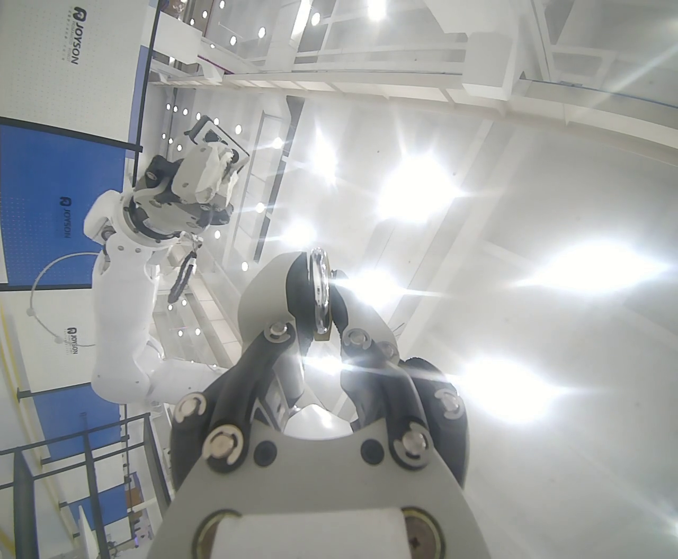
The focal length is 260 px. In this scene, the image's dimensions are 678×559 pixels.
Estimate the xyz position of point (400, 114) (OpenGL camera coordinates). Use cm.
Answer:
(116.7, 269.1, -404.2)

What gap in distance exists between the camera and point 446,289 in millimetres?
3998

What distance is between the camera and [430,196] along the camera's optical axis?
153.90 inches

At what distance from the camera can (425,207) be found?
13.012 feet

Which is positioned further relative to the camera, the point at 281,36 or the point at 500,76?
the point at 281,36

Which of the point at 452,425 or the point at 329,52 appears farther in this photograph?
the point at 329,52

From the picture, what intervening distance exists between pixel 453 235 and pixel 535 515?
432.4 centimetres

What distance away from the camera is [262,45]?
5171 millimetres

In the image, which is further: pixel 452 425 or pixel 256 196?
pixel 256 196

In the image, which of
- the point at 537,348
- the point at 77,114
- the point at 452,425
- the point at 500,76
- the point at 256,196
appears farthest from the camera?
the point at 256,196

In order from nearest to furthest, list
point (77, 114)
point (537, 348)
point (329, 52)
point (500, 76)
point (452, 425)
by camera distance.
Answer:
1. point (452, 425)
2. point (77, 114)
3. point (500, 76)
4. point (537, 348)
5. point (329, 52)

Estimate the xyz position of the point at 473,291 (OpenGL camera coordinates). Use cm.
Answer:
(220.1, -18.1, -379.2)

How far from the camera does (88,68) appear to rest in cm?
171.0

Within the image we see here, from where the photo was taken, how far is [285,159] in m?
5.624

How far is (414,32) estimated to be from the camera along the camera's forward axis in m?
3.566

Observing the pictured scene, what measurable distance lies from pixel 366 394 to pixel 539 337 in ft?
14.423

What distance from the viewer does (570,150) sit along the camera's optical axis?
2968 mm

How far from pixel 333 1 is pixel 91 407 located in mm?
7582

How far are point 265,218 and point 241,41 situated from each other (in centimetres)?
408.5

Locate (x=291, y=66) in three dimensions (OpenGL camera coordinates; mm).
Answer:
(-737, 4172, -4774)

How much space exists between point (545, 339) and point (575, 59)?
362.4cm

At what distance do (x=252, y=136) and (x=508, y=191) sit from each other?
18.008ft

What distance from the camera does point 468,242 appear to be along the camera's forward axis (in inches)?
148.15
